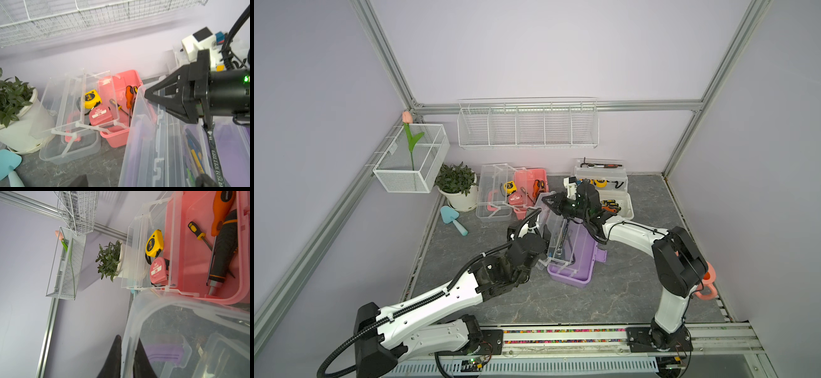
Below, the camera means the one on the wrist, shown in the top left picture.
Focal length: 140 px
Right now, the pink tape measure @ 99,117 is 30.4 cm from the gripper tips.
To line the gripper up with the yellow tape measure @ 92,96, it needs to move 14.6 cm left.
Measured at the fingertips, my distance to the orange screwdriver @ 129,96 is 43.9 cm.
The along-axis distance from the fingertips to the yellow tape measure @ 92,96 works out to 33.5 cm.
